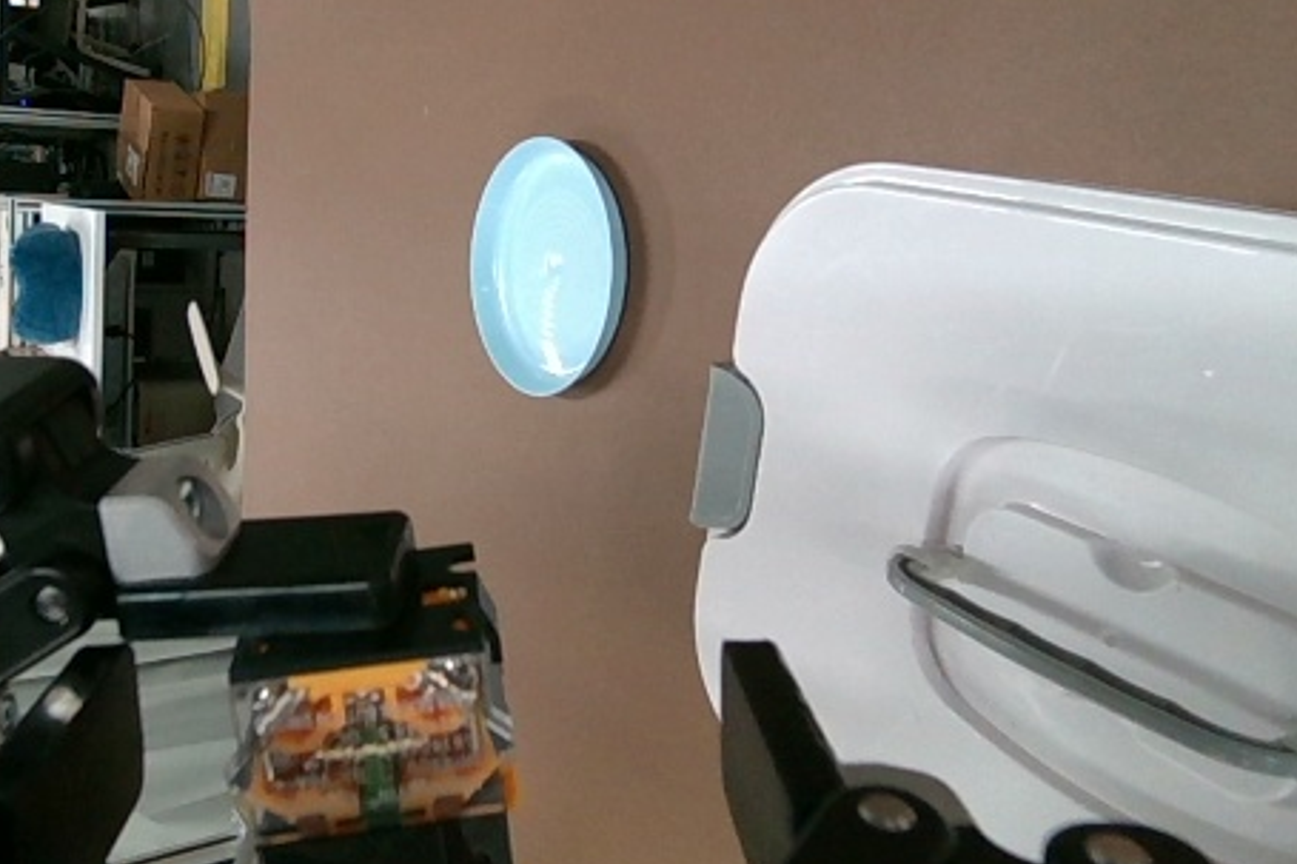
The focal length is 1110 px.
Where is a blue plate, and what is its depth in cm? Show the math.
Position in the image: (545, 263)
Endpoints: (548, 138), (548, 394)
Size in the image = 394 - 138 = 256 px
Actual size ≈ 18.0 cm
Distance = focal length · actual size / size in the image = 1110 · 18.0 / 256 = 78.0 cm
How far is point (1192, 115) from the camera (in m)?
0.426
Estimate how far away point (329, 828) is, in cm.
15.0
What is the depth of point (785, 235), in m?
0.405
